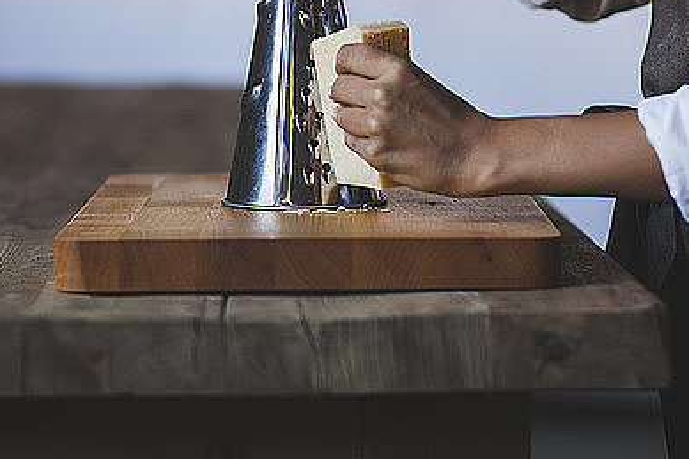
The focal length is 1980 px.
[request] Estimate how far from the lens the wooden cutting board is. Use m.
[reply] roughly 1.26 m
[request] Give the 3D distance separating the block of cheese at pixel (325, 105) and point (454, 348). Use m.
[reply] roughly 0.23 m
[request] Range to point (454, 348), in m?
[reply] roughly 1.18 m
